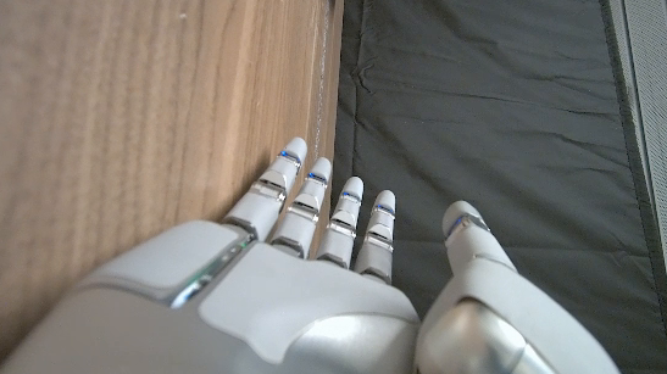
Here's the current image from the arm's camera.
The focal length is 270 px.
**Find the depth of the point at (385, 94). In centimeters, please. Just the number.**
71.1

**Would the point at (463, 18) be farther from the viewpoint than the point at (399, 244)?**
Yep

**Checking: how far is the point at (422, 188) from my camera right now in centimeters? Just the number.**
65.1

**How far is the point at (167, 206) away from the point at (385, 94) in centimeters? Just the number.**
68.6

